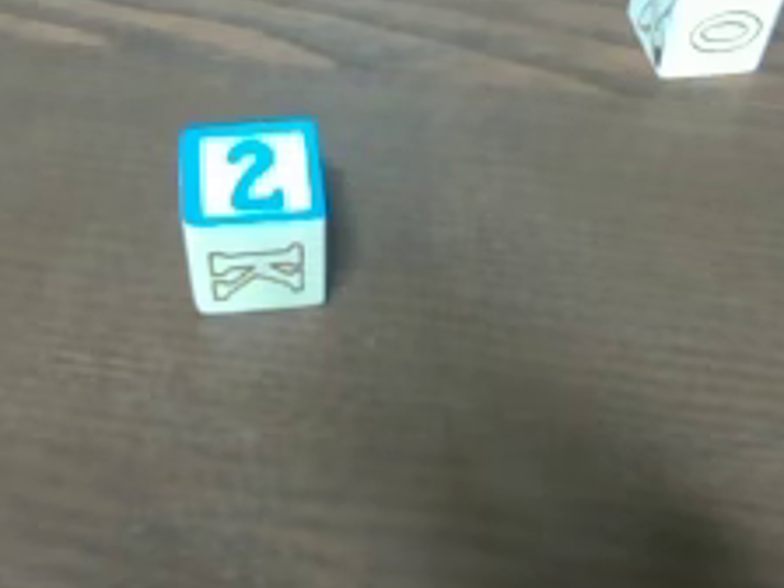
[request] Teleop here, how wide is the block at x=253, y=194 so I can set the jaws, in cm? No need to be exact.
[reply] 3
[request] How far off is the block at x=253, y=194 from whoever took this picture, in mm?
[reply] 237
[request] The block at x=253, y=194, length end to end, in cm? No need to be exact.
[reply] 4
